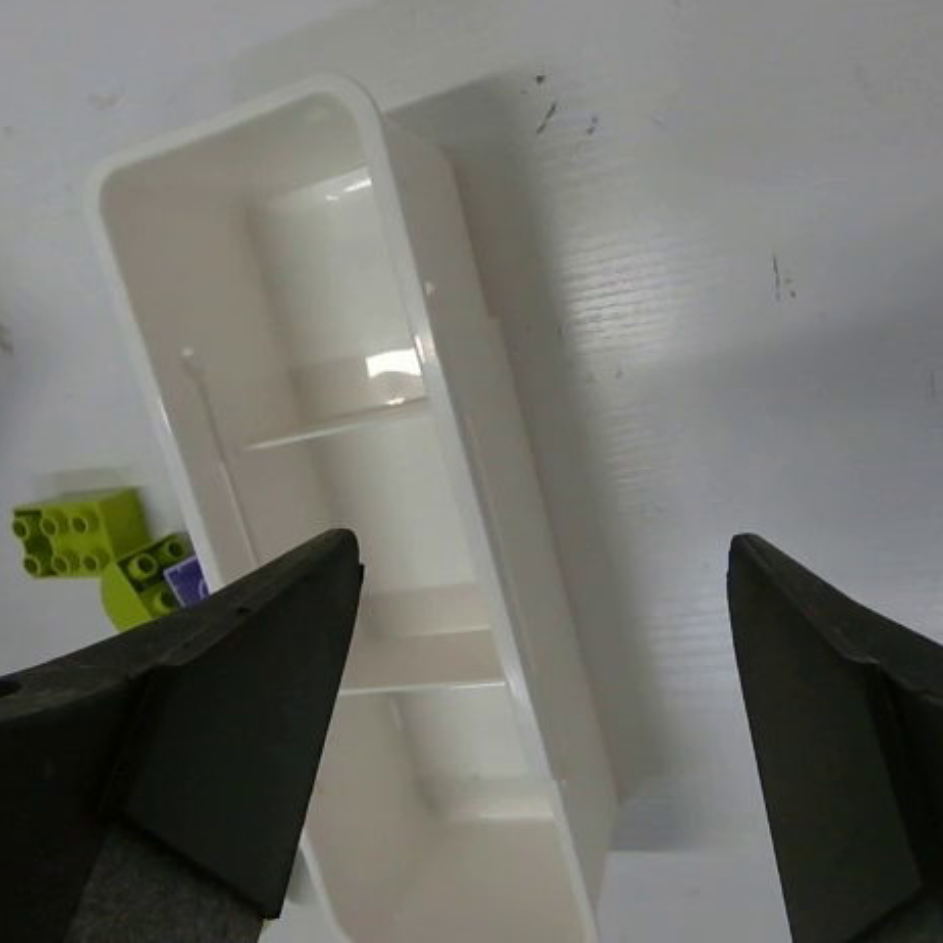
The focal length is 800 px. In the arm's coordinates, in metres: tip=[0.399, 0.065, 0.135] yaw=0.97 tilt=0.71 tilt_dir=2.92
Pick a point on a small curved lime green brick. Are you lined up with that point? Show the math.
Small curved lime green brick: at (70, 535)
Going straight down, the gripper lands at: (664, 431)
Error right in the image ≈ -0.235 m
Error up in the image ≈ -0.053 m
Image right, in the arm's axes = (cos(yaw), sin(yaw)) = (cos(0.97), sin(0.97)) = (0.565, 0.825)
Image up, in the arm's axes = (-sin(yaw), cos(yaw)) = (-0.825, 0.565)
Move = error right × image right + error up × image up = -0.235 × (0.565, 0.825) + (-0.053) × (-0.825, 0.565) = (-0.089, -0.224) m
Goal = tip + move = (0.399, 0.065) + (-0.089, -0.224) = (0.310, -0.159) m
Length of the move = √((-0.089)² + (-0.224)²) = 0.241 m
Lined up (within 0.02 m)? 0.241 ≥ 0.02, so no
